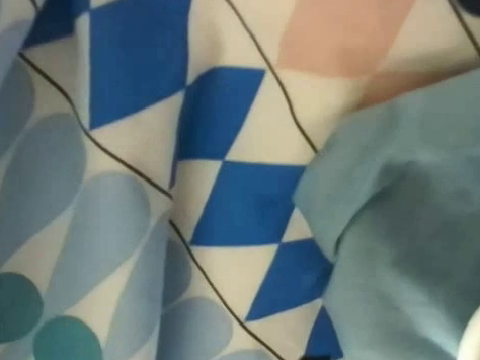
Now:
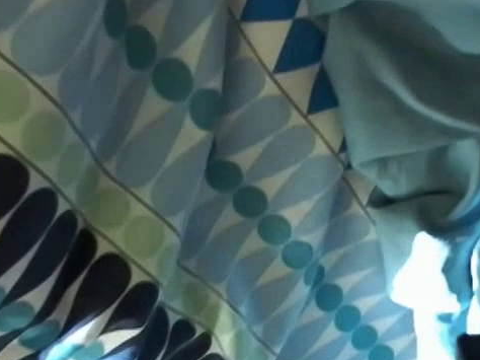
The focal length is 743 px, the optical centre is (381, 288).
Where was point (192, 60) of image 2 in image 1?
[102, 323]
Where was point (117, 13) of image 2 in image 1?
out of view
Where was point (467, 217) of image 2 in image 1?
out of view
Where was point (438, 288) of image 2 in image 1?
out of view
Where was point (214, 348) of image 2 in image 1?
out of view
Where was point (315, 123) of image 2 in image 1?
out of view
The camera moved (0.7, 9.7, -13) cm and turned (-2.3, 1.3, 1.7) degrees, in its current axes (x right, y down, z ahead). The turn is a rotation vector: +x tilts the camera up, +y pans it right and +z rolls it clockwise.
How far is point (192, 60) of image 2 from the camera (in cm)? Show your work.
Match in image 1: (102, 323)
Lens distortion: small
With the camera's turn undone = (102, 323) rotated by (2.3, -1.3, -1.7) degrees = (84, 302)
Disparity in y = 302 - 60 = 242 px
Pixels from centre = 302 - 288 = 14 px
Depth = (focal length * move down - pixels from centre * move ahead) / disparity = (743 * 9.7 - 14 * (-13)) / 242 = (7207.1 - (-182)) / 242 = 7389.1 / 242 = 30.5 cm
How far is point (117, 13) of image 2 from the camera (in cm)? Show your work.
Match in image 1: out of view, so can't triangulate
Estimated depth ~ 28.3 cm
